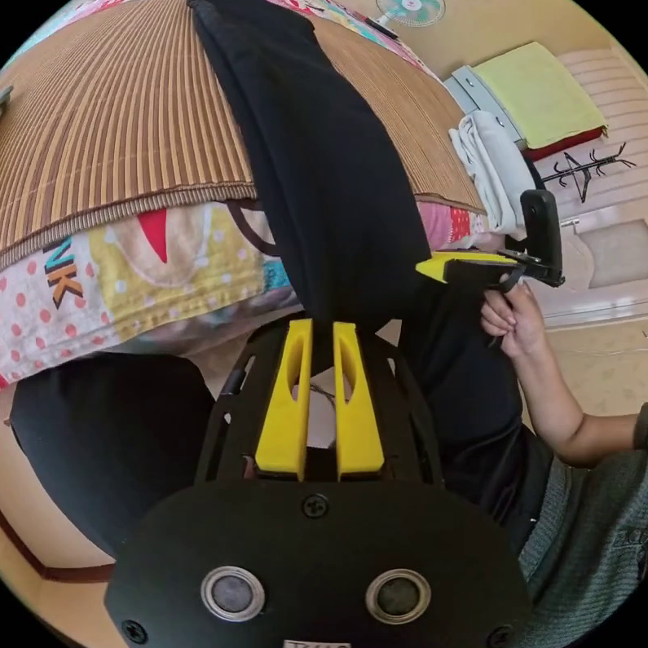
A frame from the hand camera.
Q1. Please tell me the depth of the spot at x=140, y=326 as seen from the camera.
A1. That's 12.8 centimetres.

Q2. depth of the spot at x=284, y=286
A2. About 19.3 centimetres.

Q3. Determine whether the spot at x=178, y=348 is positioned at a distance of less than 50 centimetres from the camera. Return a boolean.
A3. True

